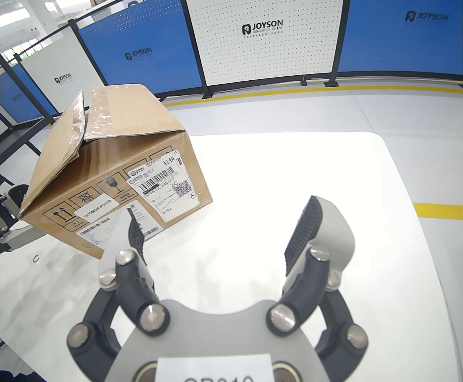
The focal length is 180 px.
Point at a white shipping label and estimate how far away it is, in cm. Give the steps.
Position in the image: (163, 181)
Opposite edges: (144, 198), (189, 177)
Size in pixels = √((189 − 144)² + (198 − 177)²) = 50 px
True size ≈ 7.5 cm
Depth = focal length × true size / size in pixels = 180 × 7.5 / 50 = 27.0 cm
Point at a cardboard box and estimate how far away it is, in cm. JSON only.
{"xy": [135, 158], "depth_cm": 22.3}
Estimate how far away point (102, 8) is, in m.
1.690
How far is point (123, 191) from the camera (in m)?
0.242
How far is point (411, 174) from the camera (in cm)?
101.1
